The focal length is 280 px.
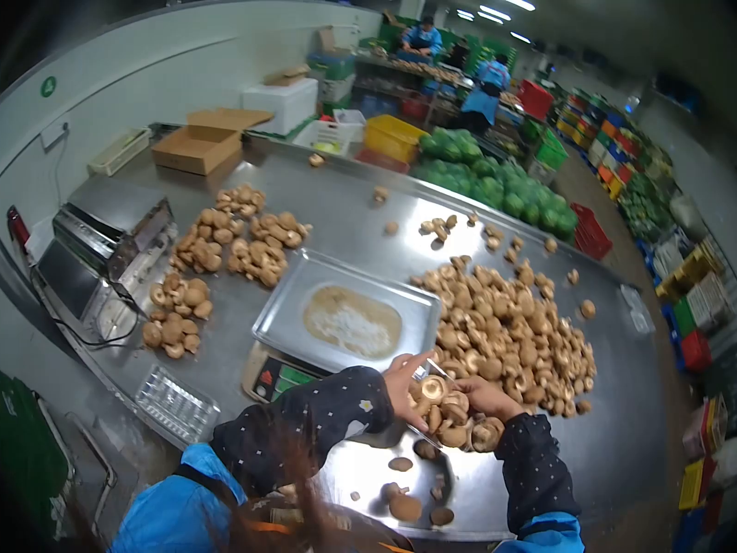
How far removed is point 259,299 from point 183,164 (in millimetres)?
737

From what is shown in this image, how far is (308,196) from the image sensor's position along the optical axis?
100.6cm

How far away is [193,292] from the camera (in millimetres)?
580

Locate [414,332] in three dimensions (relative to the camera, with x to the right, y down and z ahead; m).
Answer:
(0.093, 0.115, 0.569)

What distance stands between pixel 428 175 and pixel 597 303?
1590 mm

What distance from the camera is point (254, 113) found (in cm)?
115.0

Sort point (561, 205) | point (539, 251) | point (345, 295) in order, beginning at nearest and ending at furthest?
point (345, 295) < point (539, 251) < point (561, 205)

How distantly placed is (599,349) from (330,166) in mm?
1257

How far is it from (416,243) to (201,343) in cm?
70.4

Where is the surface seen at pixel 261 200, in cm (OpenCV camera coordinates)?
(-34.1, -23.7, 82.9)

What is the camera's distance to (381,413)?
12.41 inches

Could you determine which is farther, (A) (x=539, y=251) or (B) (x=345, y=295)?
(A) (x=539, y=251)

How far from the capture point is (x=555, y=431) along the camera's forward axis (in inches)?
21.30

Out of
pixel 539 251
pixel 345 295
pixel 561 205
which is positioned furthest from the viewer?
pixel 561 205

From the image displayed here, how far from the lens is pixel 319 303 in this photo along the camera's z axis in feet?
1.88

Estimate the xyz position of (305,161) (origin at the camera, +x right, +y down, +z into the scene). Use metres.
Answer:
(-0.268, -0.472, 1.087)

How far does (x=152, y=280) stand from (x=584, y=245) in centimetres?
299.9

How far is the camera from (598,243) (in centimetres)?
213.4

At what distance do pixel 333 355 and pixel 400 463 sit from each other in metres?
0.26

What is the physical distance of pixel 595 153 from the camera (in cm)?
533.0

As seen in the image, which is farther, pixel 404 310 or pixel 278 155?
pixel 278 155

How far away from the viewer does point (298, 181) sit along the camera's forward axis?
105.4 centimetres

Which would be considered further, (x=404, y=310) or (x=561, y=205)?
(x=561, y=205)
